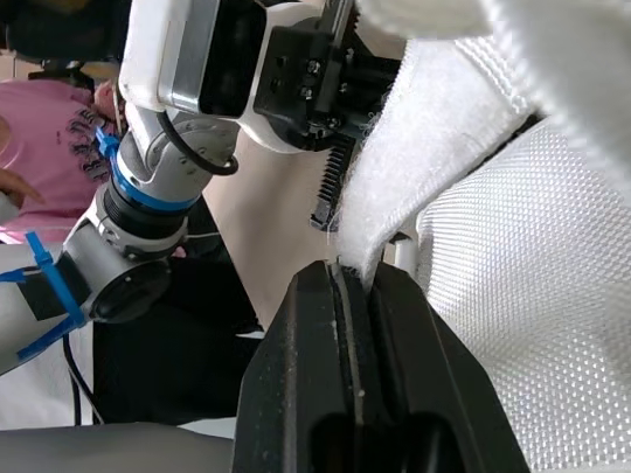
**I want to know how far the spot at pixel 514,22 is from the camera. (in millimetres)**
57 millimetres

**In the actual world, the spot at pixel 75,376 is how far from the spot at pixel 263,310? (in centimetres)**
16.7 centimetres

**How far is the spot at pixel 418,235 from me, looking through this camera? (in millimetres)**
173 millimetres

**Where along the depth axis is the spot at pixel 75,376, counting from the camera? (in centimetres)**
35.5 centimetres

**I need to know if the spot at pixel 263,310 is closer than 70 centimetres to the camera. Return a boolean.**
True

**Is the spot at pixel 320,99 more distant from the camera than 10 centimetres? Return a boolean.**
True

